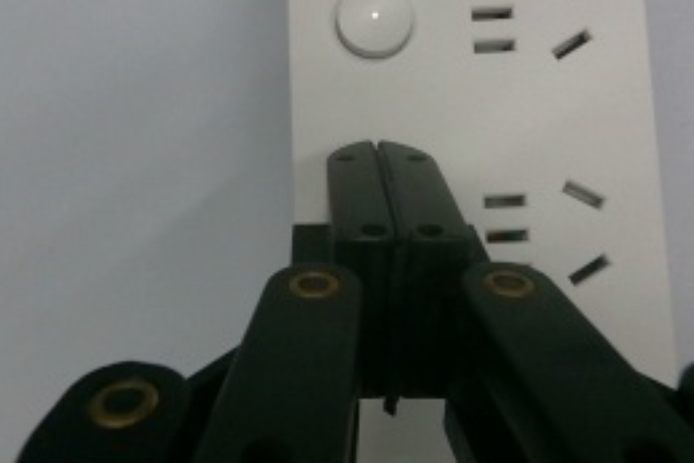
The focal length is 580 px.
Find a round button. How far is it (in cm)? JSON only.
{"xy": [373, 9], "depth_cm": 11.1}
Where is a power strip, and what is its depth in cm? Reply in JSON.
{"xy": [470, 54], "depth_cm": 11.1}
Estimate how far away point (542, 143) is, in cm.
10.8
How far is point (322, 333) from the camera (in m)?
0.066
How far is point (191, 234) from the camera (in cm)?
14.1
